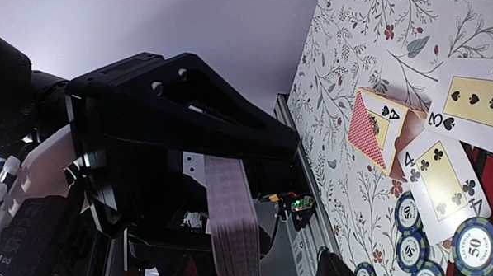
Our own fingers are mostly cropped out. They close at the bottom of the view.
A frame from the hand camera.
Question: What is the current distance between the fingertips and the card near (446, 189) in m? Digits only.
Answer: 0.17

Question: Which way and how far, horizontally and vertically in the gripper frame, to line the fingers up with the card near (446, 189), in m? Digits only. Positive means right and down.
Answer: [0.15, 0.03]

